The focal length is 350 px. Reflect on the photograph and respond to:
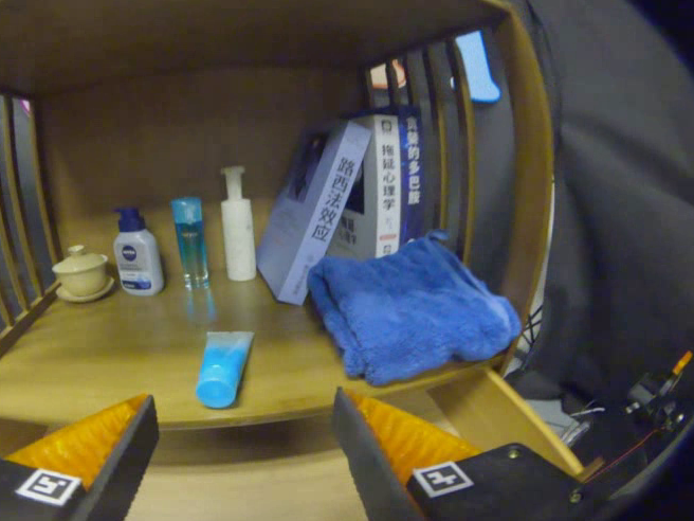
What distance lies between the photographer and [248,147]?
1.617 feet

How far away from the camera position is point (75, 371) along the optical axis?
24.1 centimetres

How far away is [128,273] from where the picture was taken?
404mm

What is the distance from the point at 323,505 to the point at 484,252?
0.724m

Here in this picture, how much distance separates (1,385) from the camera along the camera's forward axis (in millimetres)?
183

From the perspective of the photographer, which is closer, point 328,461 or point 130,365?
point 130,365

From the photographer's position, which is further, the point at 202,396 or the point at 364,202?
the point at 364,202

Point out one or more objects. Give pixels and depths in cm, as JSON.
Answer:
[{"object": "saucer", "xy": [86, 295], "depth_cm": 37.7}, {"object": "white dispenser", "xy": [238, 225], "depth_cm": 47.0}, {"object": "drawer", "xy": [238, 508], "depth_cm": 23.5}, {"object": "slim blue bottle", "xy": [188, 240], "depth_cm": 43.5}, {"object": "folded blue towel", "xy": [414, 307], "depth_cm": 30.3}, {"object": "white pump bottle", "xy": [138, 252], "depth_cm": 39.7}]

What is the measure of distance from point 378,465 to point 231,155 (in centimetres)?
50.6

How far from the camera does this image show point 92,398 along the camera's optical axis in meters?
0.214

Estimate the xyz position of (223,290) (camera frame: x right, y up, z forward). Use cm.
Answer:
(-17.0, -4.9, 45.8)

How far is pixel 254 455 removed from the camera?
0.308 m

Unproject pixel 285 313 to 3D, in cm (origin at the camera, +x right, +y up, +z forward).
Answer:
(-7.2, -7.3, 40.3)

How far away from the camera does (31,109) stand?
1.002 feet

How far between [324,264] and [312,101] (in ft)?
1.051

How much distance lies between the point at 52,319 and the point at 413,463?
463 mm

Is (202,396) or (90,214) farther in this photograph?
(90,214)

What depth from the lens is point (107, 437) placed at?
8.4 centimetres
